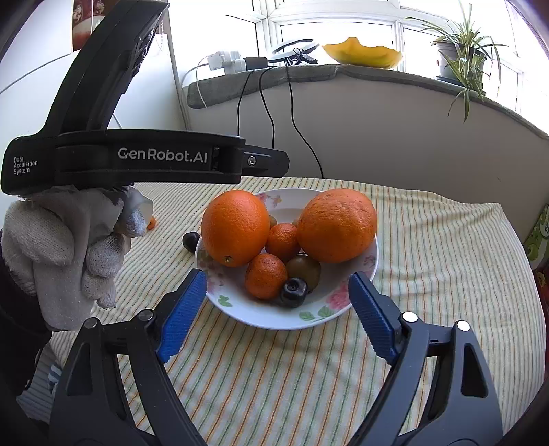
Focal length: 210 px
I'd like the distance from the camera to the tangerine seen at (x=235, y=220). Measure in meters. About 0.165 m.
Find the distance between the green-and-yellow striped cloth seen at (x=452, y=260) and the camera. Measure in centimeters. About 17.5 cm.
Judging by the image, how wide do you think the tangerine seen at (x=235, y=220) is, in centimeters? About 6.5 cm.
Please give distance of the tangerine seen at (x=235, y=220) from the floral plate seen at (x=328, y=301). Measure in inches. About 3.8 in.
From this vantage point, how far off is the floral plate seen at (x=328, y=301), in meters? About 0.151 m.
